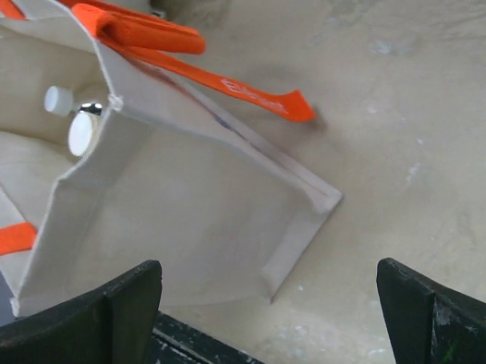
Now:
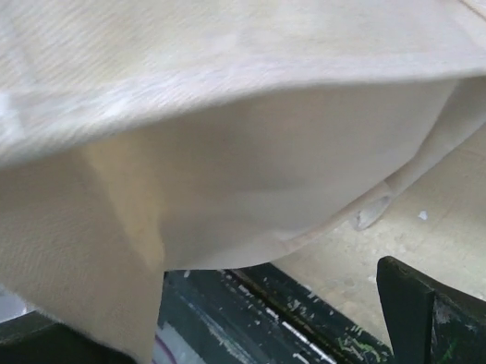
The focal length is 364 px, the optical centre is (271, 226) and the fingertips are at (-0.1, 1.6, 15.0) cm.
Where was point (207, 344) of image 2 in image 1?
out of view
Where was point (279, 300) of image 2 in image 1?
out of view
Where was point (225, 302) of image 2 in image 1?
out of view
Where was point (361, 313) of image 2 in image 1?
[279, 361]
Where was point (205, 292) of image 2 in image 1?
out of view
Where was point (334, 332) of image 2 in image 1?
out of view
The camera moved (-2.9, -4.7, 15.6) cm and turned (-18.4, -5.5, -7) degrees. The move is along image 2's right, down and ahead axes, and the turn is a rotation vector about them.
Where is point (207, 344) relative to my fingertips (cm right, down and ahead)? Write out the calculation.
Same point in image 1: out of view, so can't triangulate
Depth ≈ 38.5 cm
Right of the camera = (x − centre x) × depth ÷ focal length = (207 − 271) × 38.5 ÷ 364 = -6.8 cm
Down from the camera = (y − centre y) × depth ÷ focal length = (344 − 226) × 38.5 ÷ 364 = 12.5 cm
Offset = (right, down, depth) − fingertips = (-6.8, 12.5, 38.5) − (-0.1, 1.6, 15.0) = (-6.7, 10.9, 23.5) cm
Would the fingertips close on that exact spot? no
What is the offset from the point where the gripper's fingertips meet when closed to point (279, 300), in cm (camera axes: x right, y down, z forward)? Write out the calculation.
Same point in image 1: out of view, so can't triangulate
Depth ≈ 32.9 cm
Right of the camera = (x − centre x) × depth ÷ focal length = (279 − 271) × 32.9 ÷ 364 = 0.7 cm
Down from the camera = (y − centre y) × depth ÷ focal length = (300 − 226) × 32.9 ÷ 364 = 6.7 cm
Offset = (right, down, depth) − fingertips = (0.7, 6.7, 32.9) − (-0.1, 1.6, 15.0) = (0.8, 5.1, 17.9) cm
Would the fingertips close on that exact spot? no
